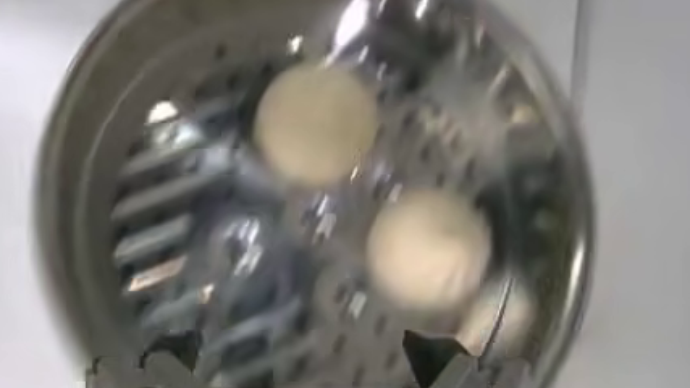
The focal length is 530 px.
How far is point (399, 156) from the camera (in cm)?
35.5
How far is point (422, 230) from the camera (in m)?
0.309
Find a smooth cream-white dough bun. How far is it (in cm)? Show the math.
Pixel: (317, 104)
Edges: (271, 166), (358, 80)
Apparent size = sqrt((358 - 271)**2 + (166 - 80)**2) = 122 px
Physical size ~ 7.4 cm
Depth = focal length * physical size / apparent size = 530 * 7.4 / 122 = 32.1 cm
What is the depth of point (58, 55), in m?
0.489
